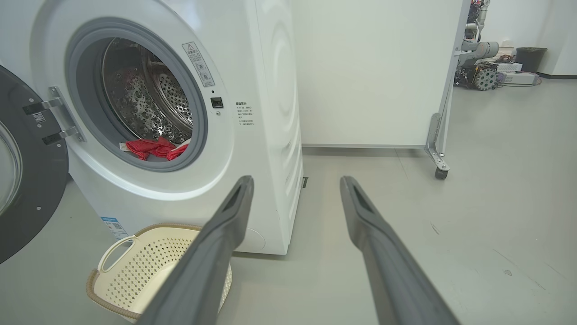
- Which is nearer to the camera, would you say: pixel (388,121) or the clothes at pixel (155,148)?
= clothes at pixel (155,148)
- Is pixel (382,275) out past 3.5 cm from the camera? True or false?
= true
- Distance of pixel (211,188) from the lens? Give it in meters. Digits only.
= 0.534
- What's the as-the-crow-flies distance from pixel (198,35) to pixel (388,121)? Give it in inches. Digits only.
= 34.3
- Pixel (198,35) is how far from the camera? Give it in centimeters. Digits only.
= 36.1
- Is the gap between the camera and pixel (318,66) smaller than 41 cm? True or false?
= false
